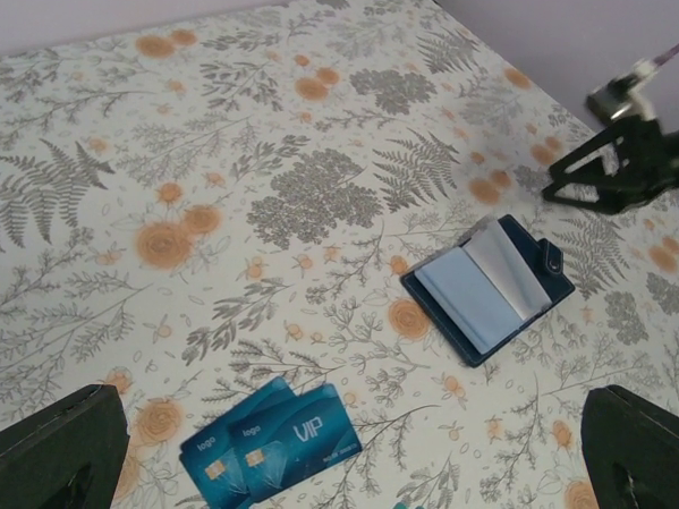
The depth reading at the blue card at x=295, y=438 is 0.347 metres.
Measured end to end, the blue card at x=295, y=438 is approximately 0.084 metres.
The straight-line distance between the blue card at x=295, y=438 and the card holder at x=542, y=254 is 0.307 metres.
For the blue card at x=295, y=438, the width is 0.054 metres.
